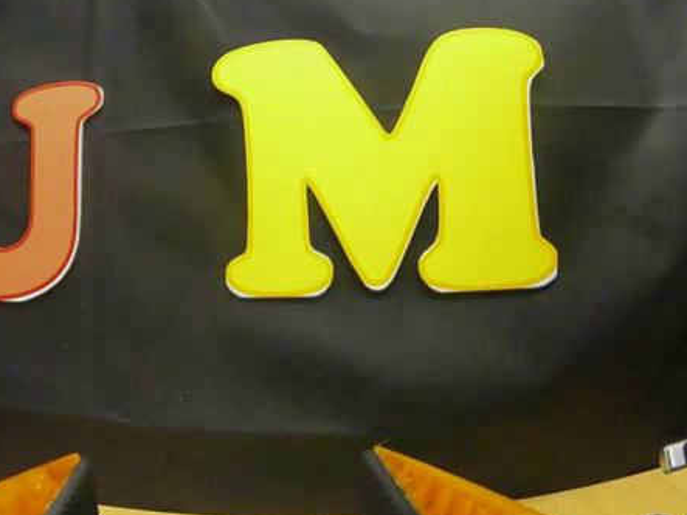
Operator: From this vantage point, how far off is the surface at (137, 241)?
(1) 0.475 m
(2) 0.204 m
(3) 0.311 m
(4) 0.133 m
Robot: (1)
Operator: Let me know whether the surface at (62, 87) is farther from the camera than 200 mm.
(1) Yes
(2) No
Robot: (1)
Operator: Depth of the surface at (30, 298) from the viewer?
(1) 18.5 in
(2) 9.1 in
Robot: (1)
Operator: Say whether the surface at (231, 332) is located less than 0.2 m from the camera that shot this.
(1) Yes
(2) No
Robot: (2)
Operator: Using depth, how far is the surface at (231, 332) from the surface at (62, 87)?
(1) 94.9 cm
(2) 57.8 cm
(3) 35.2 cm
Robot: (3)
